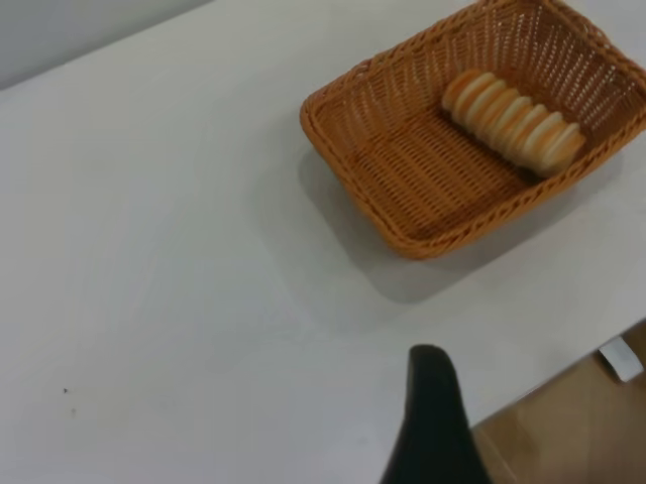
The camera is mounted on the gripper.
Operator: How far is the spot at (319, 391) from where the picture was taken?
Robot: Roughly 53.5 cm
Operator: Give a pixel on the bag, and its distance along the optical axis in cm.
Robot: No bag in view
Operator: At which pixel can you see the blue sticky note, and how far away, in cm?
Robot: Not visible
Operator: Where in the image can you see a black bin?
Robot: No black bin in this image
